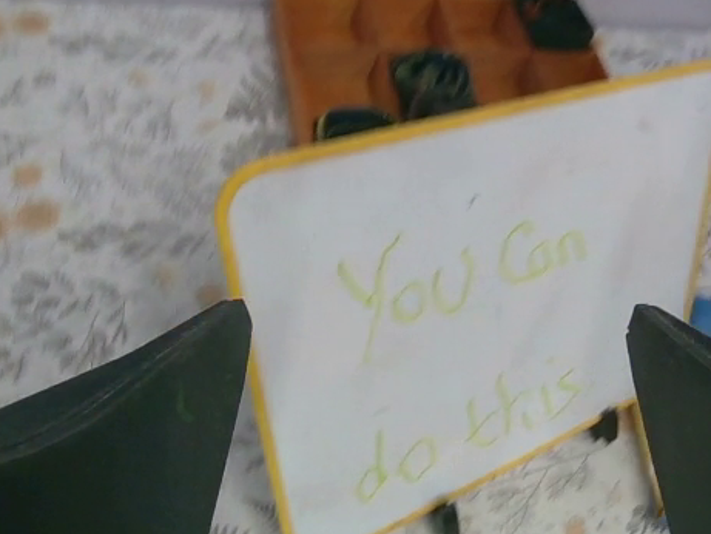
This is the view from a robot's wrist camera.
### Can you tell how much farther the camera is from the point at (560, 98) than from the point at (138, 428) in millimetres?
Roughly 256 millimetres.

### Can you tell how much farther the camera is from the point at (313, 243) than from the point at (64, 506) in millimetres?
Roughly 246 millimetres.

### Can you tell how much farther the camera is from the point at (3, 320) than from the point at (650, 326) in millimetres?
Roughly 370 millimetres.

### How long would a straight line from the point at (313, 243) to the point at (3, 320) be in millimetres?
Roughly 282 millimetres.

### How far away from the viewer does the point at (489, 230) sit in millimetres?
Roughly 375 millimetres.

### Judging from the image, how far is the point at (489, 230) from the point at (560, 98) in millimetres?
Roughly 85 millimetres.

